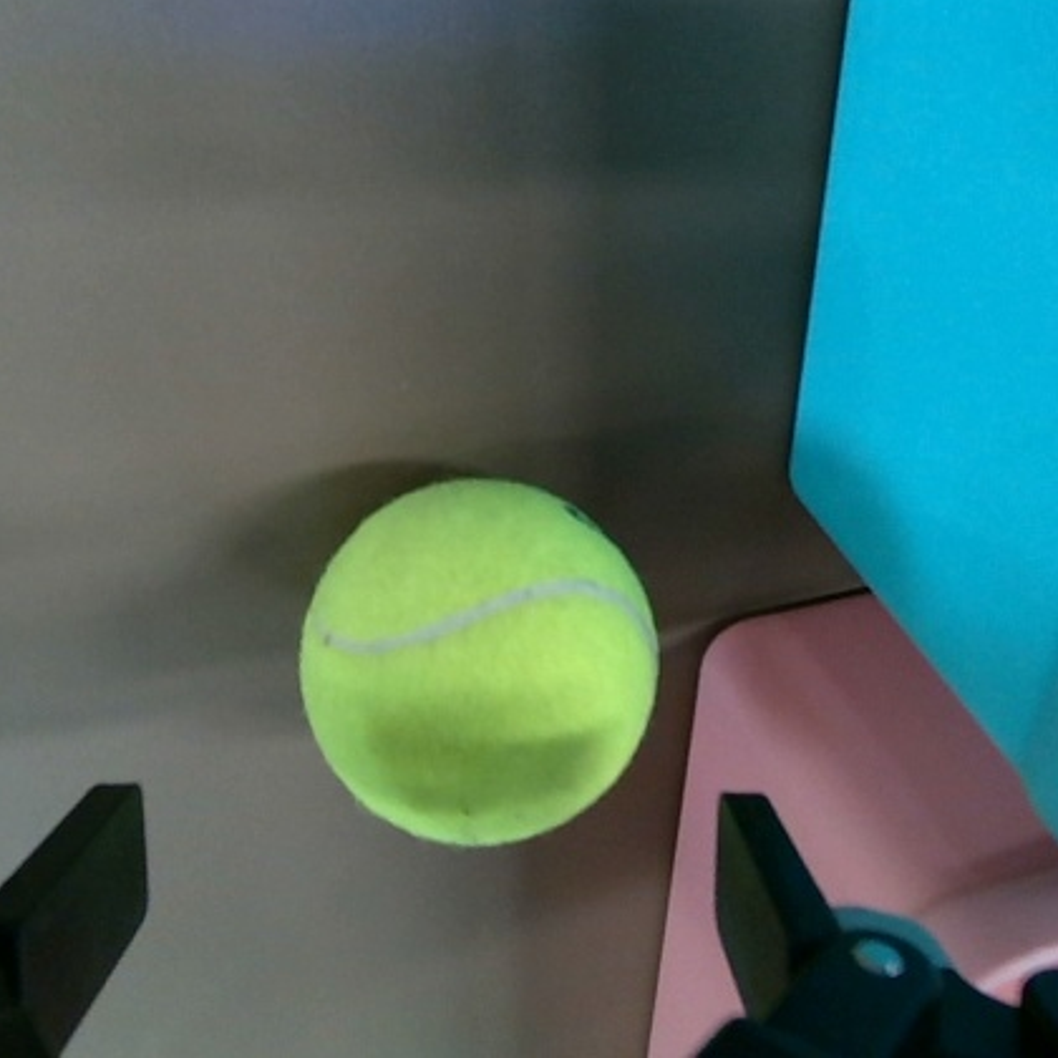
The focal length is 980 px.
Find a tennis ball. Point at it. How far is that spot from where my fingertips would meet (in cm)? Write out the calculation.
Where the fingertips would meet: pixel (438, 812), depth ≈ 16.4 cm
Tennis ball: pixel (479, 658), depth ≈ 15.8 cm
Forward = object depth − fingertip depth = 15.8 − 16.4 = -0.6 cm
Right of the fingertips ≈ 0.7 cm
Down from the fingertips ≈ -2.7 cm
Distance = √(forward² + right² + down²) = √((-0.6)² + 0.7² + (-2.7)²) = 2.9 cm
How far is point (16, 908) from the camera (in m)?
0.115
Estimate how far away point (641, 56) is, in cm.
16.1
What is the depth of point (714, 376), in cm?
19.7
